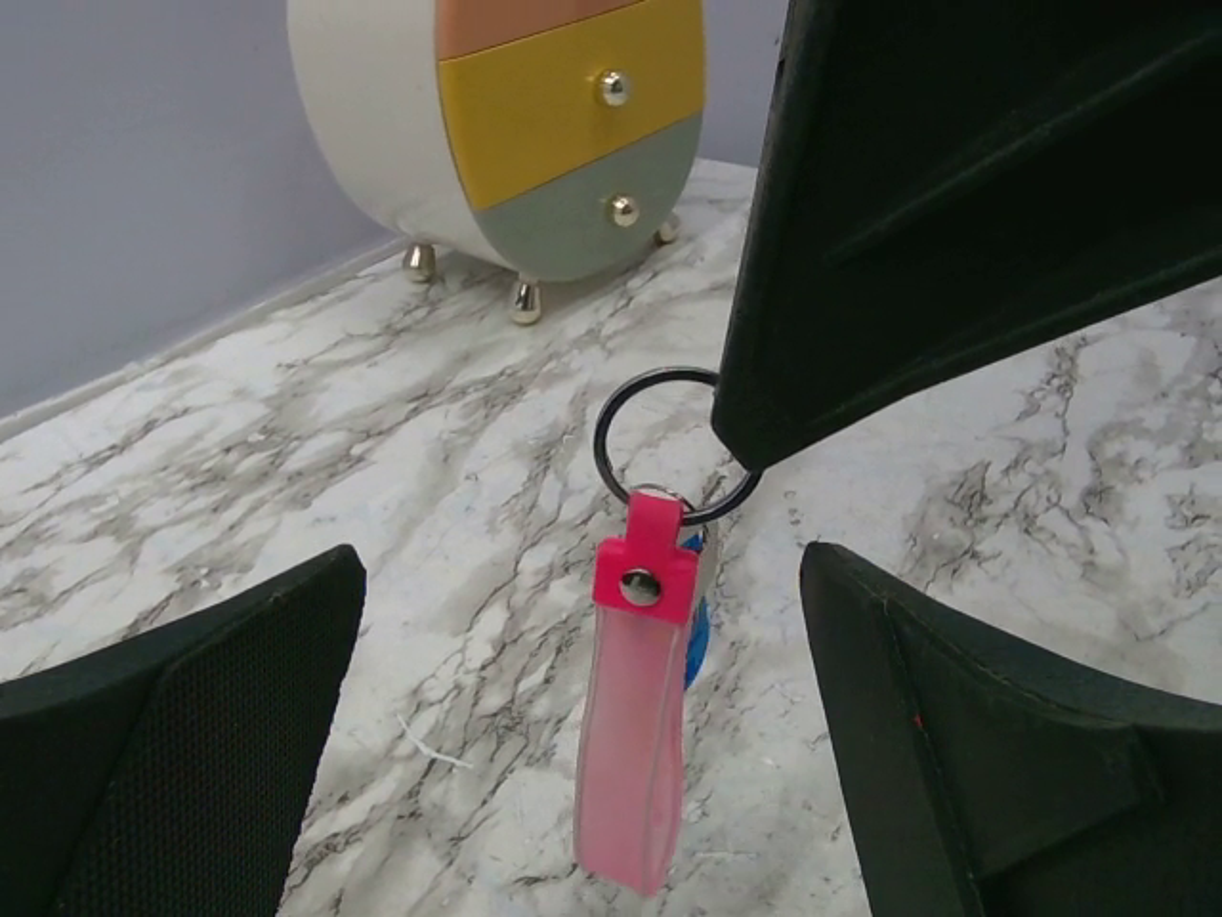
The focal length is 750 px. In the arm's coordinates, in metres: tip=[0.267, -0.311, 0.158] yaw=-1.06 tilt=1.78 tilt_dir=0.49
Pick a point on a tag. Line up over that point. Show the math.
Tag: pixel (631, 759)
Going straight down, the gripper lands at: (641, 882)
Offset right in the picture ≈ 0.006 m
Offset up in the picture ≈ -0.017 m, ignoring height (the point only appears above the landing spot because of the viewpoint)
Picture right, in the arm's axes = (cos(yaw), sin(yaw)) = (cos(-1.06), sin(-1.06)) = (0.489, -0.872)
Picture up, in the arm's axes = (-sin(yaw), cos(yaw)) = (0.872, 0.489)
Move = offset right × picture right + offset up × picture up = 0.006 × (0.489, -0.872) + (-0.017) × (0.872, 0.489) = (-0.012, -0.014) m
New position = tip + move = (0.267, -0.311) + (-0.012, -0.014) = (0.255, -0.325) m
Distance to move = √((-0.012)² + (-0.014)²) = 0.018 m
Lined up before moving (within 0.02 m)? 0.018 < 0.02, so yes
